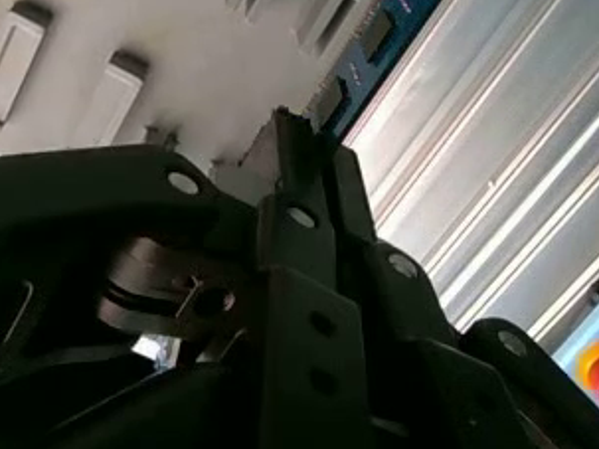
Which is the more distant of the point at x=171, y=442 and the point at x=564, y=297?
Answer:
the point at x=564, y=297
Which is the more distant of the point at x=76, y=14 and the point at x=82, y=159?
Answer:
the point at x=76, y=14
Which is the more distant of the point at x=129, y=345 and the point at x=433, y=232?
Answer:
the point at x=433, y=232
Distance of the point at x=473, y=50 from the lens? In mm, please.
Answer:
364 mm
